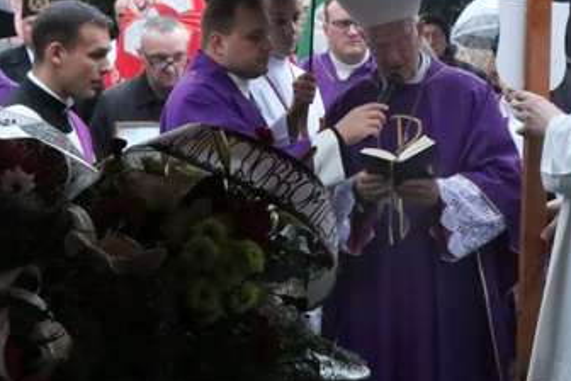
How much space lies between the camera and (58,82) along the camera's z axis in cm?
594

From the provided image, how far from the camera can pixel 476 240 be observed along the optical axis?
5.97m

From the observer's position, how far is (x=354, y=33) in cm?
851

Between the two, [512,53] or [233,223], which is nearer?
[233,223]

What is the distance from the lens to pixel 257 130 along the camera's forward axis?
123 inches

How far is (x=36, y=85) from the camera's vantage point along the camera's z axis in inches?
234

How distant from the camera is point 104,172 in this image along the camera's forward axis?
3057 millimetres

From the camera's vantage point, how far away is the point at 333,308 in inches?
242

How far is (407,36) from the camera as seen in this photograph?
613 cm

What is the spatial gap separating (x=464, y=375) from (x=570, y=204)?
2.89 feet

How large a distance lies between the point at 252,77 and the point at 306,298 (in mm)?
2887

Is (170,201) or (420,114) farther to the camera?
(420,114)

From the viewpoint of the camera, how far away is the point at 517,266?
6350 mm

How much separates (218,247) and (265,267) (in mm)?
261

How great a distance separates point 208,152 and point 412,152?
2837mm

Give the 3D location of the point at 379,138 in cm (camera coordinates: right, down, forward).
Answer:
(35, -19, 611)

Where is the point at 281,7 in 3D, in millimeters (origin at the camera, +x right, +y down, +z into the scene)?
(-17, -703, 6275)

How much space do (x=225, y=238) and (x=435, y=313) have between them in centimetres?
327

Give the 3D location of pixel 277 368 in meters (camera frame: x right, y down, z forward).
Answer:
(-0.01, 0.31, 2.88)

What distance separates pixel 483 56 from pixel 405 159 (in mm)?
4384

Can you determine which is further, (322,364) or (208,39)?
(208,39)
